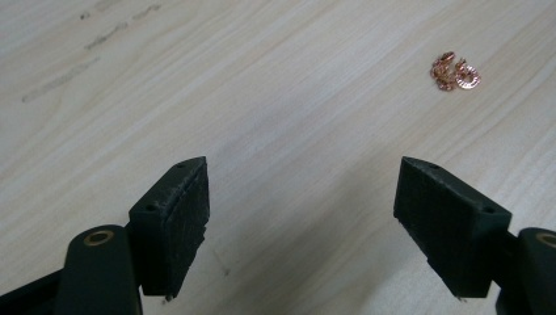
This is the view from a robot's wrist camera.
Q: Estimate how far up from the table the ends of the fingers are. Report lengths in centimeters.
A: 2.6 cm
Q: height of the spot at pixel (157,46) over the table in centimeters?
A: 0.0 cm
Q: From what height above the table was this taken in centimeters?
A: 13.6 cm
